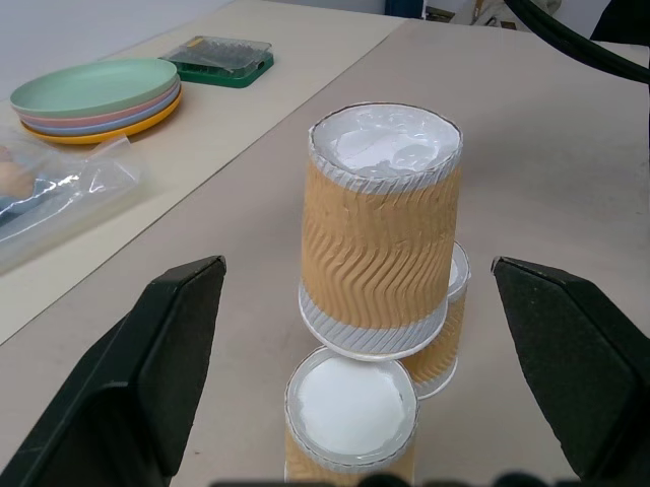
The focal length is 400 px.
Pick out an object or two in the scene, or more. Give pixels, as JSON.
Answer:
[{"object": "clear-lidded case", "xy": [218, 56]}]

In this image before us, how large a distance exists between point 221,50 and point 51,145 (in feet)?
0.950

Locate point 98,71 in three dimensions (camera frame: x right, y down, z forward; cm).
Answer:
(-30.9, -23.5, 54.5)

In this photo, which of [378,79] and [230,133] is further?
[378,79]

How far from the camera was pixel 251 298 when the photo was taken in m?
0.291

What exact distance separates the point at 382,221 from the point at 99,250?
0.291 m

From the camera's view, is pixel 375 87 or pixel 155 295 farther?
pixel 375 87

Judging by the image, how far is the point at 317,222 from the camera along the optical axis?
13.6 centimetres

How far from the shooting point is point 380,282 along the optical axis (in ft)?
0.450

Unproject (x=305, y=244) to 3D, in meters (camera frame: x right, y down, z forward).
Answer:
(-0.007, 0.000, 0.147)

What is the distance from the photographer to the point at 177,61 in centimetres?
57.7

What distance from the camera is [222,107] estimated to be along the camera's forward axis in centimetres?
51.5

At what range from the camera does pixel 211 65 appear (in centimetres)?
56.2

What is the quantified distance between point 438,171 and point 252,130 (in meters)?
0.382

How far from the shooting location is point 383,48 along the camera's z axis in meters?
0.650

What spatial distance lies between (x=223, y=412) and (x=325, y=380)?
0.103 m

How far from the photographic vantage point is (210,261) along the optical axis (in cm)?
9.2

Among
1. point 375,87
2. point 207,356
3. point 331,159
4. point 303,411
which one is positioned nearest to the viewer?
point 207,356
